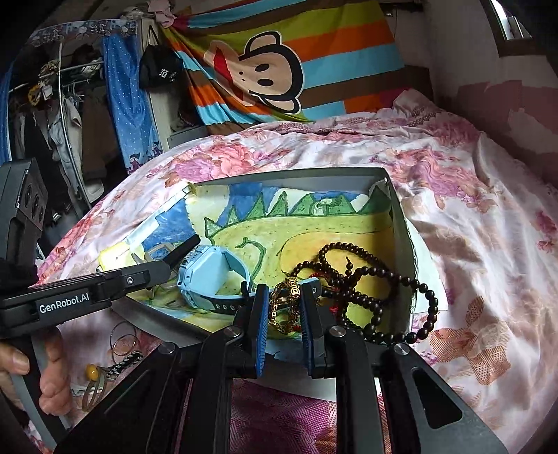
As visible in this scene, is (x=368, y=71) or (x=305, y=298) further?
(x=368, y=71)

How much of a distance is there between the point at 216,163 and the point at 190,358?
1.730 ft

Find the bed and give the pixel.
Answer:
(470, 245)

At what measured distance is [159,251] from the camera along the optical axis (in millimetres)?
270

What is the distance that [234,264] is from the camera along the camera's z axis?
182 millimetres

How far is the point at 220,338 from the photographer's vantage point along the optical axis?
0.073 metres

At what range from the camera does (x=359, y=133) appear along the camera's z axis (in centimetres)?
84.2

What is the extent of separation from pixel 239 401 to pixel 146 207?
1.206 ft

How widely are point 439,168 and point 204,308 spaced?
571 mm

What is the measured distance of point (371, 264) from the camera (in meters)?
0.172

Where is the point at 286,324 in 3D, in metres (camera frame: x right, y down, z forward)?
(0.003, 0.050, 0.112)

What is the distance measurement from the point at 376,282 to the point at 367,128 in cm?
103.3

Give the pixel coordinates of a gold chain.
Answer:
[284, 307]

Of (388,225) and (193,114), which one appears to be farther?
(193,114)

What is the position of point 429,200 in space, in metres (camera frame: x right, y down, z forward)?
(0.226, -0.053, 0.265)

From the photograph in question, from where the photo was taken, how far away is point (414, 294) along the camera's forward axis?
0.338 ft

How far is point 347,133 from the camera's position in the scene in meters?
0.889

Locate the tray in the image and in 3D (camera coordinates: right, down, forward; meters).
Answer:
(401,224), at (0.106, -0.010, 0.166)

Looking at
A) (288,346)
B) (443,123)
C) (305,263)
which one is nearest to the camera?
(288,346)

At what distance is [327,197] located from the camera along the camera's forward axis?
277 millimetres
